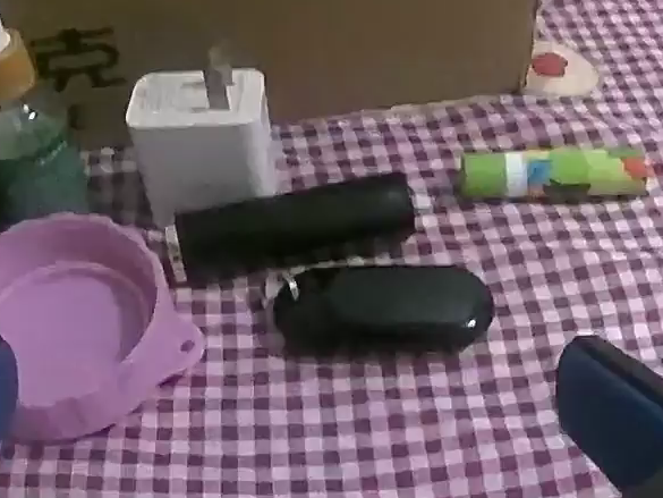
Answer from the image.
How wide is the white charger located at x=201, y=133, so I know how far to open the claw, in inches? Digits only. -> 2.2
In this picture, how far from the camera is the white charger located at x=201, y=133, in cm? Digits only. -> 33.9
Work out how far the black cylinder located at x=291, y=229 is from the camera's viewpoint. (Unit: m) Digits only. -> 0.331
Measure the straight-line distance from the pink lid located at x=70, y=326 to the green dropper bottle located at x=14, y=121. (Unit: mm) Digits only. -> 85
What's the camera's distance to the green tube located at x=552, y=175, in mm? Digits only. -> 327
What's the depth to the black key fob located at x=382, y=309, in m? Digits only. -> 0.297
